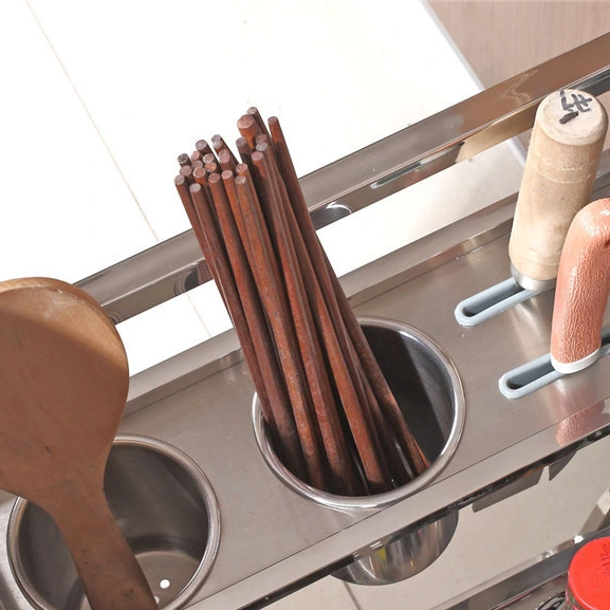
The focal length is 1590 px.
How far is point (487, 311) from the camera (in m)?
0.850
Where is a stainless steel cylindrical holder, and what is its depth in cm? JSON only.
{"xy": [428, 427], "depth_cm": 89.8}
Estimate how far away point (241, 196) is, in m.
0.698
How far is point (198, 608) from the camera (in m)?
0.770
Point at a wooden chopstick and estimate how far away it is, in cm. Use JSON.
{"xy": [293, 316], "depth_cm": 75.3}
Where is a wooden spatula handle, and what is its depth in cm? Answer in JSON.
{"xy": [104, 560], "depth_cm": 79.0}
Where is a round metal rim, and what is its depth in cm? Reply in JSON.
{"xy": [398, 491], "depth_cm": 79.1}
